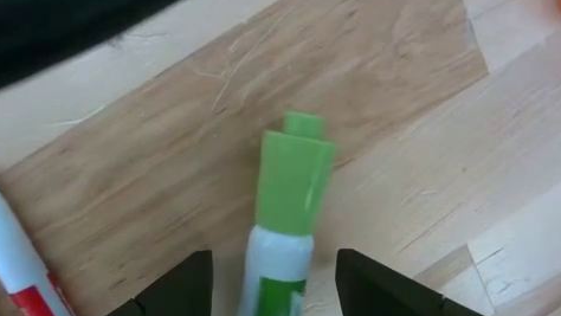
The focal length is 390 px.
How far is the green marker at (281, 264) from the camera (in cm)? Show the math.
True size: about 1.4 cm
Endpoints: (245, 259), (307, 269)
Apparent size = sqrt((307 - 245)^2 + (269 - 259)^2) = 63 px
Depth = focal length * true size / apparent size = 390 * 1.4 / 63 = 8.7 cm
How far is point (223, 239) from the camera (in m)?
0.089
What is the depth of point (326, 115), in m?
0.085
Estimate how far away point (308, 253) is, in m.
0.085
